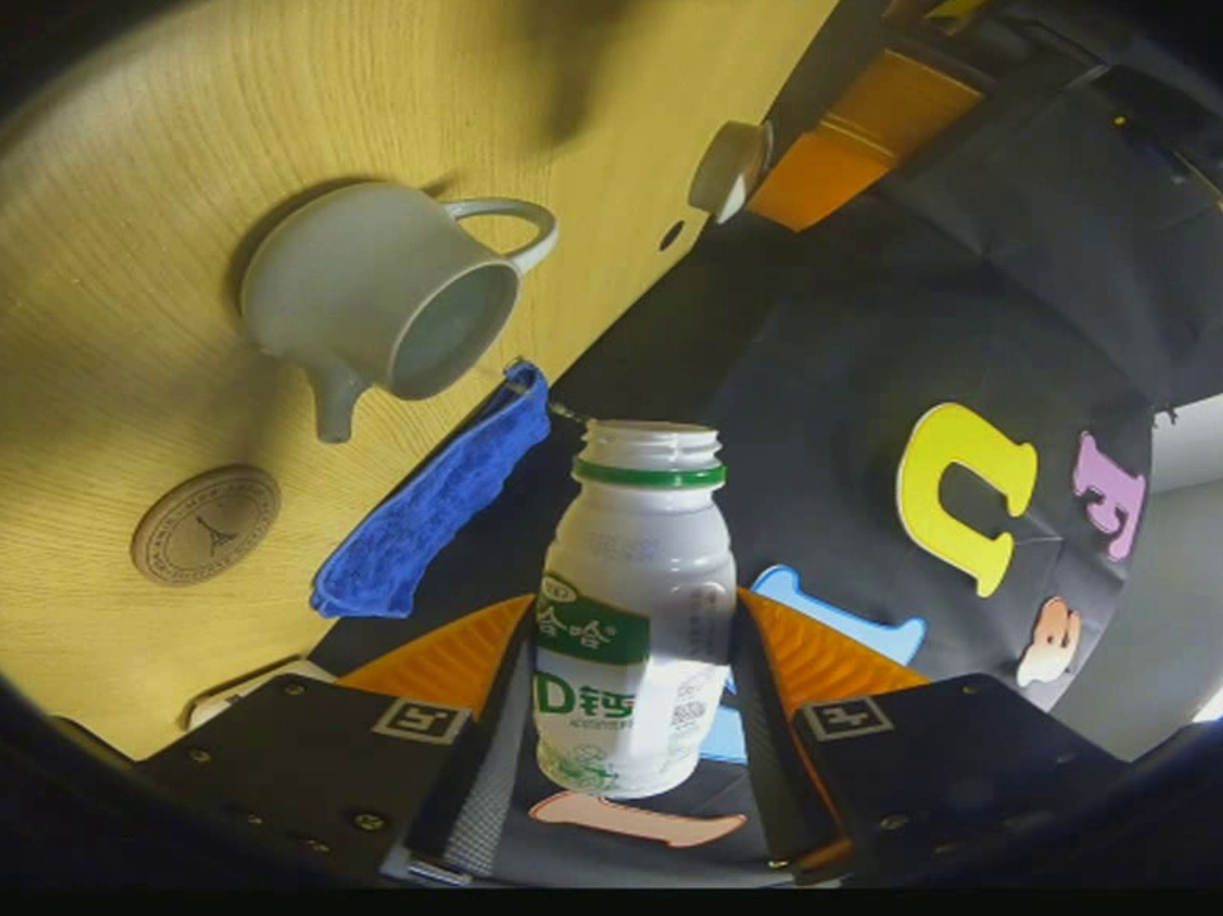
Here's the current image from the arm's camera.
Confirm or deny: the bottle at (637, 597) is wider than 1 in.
Yes.
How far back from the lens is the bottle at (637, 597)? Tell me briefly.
The bottle at (637, 597) lies at roughly 11.6 cm from the camera.
